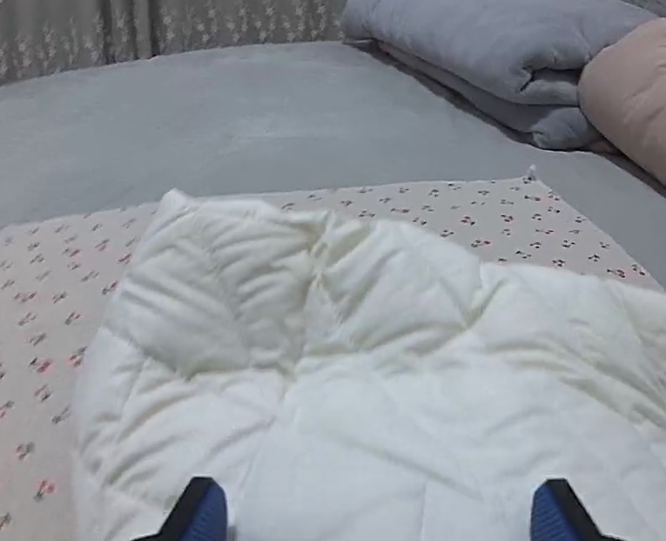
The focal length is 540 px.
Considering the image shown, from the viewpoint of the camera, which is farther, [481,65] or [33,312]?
[481,65]

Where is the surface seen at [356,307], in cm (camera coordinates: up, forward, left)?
(-1.1, 15.4, -0.7)

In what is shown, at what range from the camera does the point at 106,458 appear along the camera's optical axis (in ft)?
0.437

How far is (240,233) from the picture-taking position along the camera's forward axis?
165mm

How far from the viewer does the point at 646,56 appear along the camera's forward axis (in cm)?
64.0

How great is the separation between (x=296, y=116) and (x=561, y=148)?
1.270ft

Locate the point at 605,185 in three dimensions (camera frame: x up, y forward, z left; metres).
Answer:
(0.121, 0.626, -0.347)

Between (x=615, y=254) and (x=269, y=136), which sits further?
(x=269, y=136)

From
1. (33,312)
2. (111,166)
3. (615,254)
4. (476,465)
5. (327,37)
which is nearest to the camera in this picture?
(476,465)

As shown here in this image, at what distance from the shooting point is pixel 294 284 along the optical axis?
15.5 cm

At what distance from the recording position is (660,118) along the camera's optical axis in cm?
59.6

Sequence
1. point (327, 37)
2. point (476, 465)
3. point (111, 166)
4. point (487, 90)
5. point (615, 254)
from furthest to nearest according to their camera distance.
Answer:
point (327, 37), point (487, 90), point (111, 166), point (615, 254), point (476, 465)

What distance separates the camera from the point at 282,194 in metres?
0.533

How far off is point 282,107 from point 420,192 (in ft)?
1.169

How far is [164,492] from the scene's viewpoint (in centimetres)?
12.4

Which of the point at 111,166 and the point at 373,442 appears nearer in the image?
the point at 373,442

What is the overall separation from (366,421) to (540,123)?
705mm

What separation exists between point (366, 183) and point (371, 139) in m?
0.147

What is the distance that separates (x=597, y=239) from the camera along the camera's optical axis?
1.616 ft

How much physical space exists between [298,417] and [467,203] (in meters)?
0.439

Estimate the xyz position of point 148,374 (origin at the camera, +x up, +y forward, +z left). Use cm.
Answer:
(-2.9, 14.7, 5.4)

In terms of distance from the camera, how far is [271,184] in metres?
0.565

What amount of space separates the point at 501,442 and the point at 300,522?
0.182 ft
